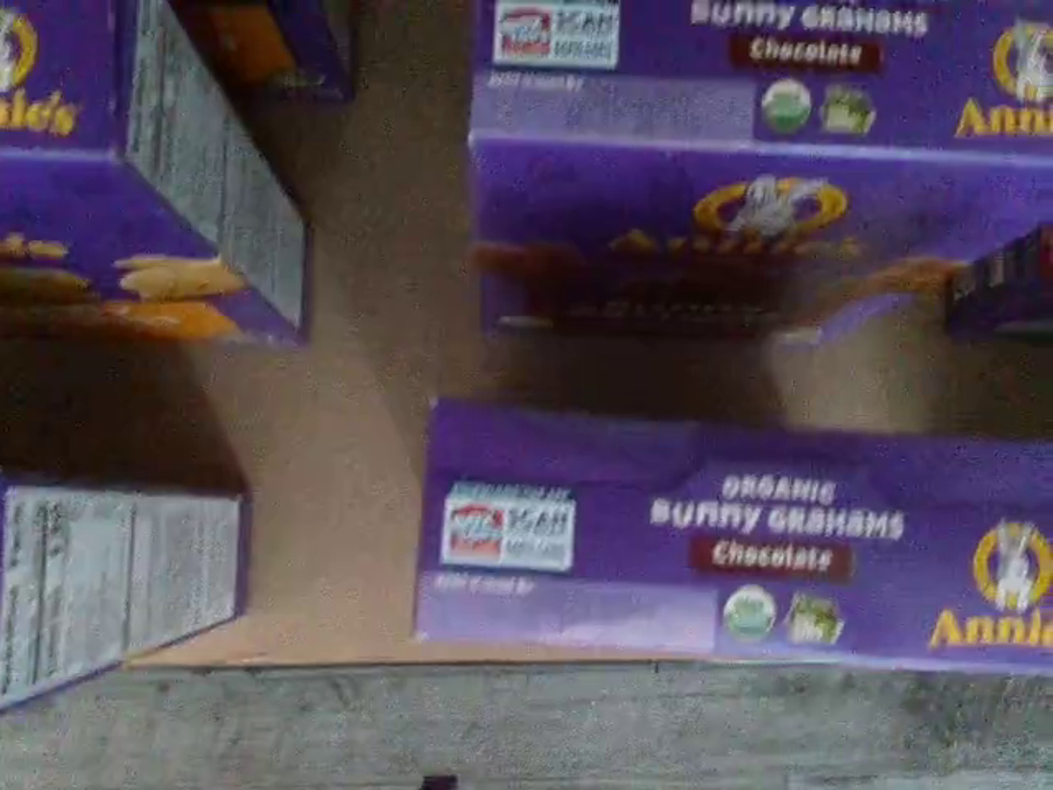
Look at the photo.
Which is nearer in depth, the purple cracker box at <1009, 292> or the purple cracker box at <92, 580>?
purple cracker box at <92, 580>
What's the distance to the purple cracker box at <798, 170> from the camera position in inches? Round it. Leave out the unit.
8
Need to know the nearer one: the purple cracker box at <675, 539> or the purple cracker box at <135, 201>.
purple cracker box at <675, 539>
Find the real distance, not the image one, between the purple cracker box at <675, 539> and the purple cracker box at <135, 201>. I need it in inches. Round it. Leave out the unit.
5
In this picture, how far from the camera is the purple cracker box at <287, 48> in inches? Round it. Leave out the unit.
14
